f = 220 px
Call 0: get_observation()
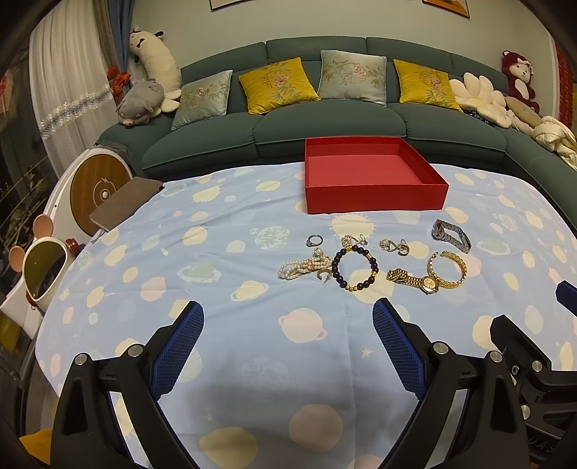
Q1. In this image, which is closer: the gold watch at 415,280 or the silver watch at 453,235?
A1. gold watch

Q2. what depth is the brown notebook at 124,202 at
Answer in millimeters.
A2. 470

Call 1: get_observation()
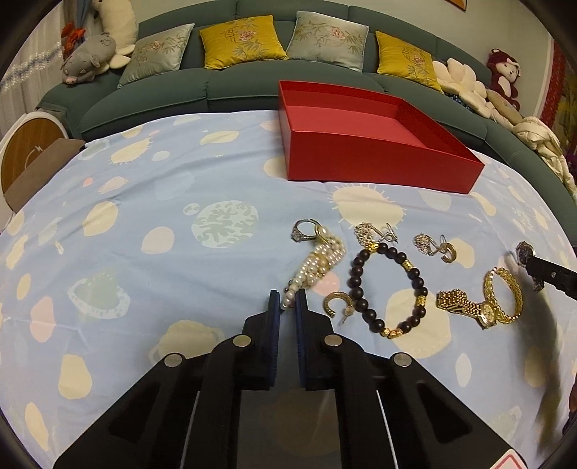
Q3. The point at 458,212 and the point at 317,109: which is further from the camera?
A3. point at 317,109

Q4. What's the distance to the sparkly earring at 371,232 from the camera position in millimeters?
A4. 164

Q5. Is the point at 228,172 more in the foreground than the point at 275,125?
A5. Yep

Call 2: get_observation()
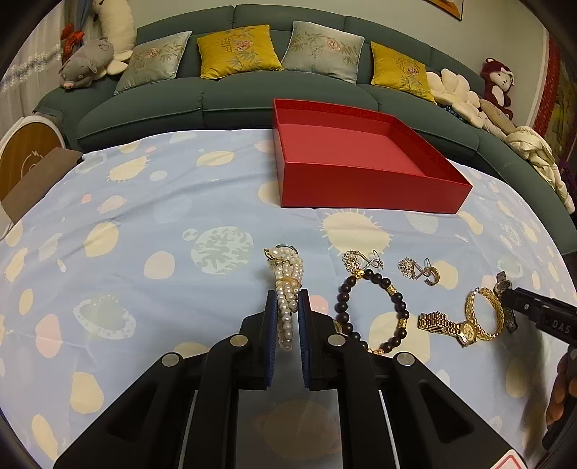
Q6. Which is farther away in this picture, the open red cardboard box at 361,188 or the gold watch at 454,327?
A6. open red cardboard box

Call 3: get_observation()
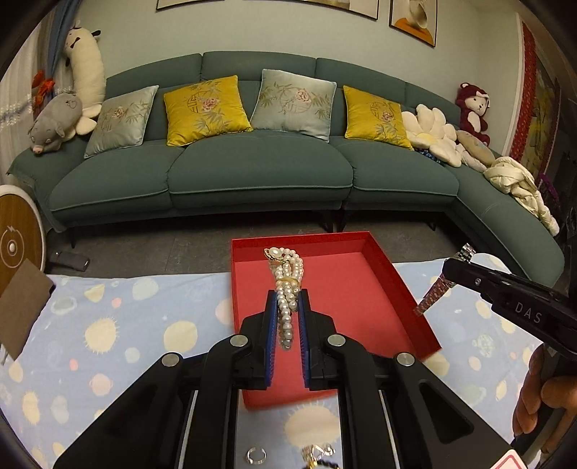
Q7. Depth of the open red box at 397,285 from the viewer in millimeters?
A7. 308

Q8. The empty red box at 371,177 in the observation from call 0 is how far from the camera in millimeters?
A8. 415

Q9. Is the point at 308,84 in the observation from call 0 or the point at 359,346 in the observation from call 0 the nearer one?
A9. point at 359,346 in the observation from call 0

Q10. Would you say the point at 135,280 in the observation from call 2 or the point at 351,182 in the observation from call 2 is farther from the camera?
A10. point at 351,182 in the observation from call 2

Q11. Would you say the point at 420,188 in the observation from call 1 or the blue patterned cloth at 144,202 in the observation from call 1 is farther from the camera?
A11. point at 420,188 in the observation from call 1

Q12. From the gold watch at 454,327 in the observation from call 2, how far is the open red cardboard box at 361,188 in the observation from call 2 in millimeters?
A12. 154

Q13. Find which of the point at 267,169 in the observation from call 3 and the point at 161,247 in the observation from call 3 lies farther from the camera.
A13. point at 161,247 in the observation from call 3

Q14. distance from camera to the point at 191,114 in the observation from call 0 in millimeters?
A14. 1157

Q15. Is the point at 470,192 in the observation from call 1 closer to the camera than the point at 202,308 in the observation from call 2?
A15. Nope

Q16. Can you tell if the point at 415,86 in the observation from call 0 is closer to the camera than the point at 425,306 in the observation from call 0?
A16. Nope

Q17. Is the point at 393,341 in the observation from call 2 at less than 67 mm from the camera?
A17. Nope

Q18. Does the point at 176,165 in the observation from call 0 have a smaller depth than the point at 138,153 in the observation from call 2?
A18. Nope

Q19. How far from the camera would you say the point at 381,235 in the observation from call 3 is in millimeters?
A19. 1109

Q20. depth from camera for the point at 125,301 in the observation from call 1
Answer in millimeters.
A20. 115

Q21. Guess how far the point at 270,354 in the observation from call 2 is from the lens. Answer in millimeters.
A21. 72

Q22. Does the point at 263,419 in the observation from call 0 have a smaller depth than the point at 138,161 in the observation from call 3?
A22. Yep

